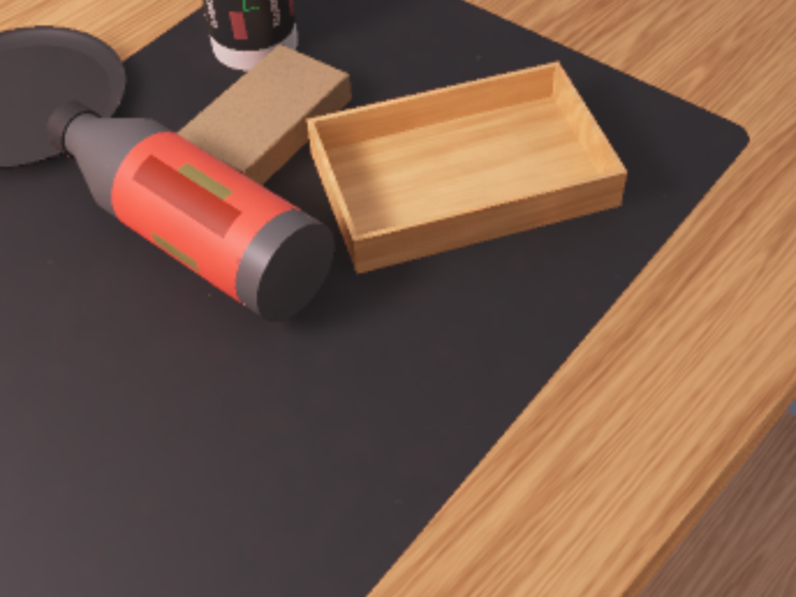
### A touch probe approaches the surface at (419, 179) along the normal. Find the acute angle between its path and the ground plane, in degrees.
Around 90°.

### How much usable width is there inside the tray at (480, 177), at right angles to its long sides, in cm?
Around 9.4 cm.

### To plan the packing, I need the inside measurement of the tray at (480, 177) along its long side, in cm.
Around 15.2 cm.

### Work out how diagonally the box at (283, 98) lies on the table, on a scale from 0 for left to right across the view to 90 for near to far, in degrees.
Around 55°.

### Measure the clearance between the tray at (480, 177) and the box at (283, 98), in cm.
Around 0.8 cm.

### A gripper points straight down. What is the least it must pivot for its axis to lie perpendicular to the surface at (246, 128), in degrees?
Around 0°.

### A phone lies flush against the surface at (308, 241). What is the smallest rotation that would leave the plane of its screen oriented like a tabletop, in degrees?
Around 90°.

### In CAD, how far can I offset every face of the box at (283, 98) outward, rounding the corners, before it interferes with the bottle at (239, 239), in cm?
Around 0.8 cm.

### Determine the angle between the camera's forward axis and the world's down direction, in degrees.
Around 39°.

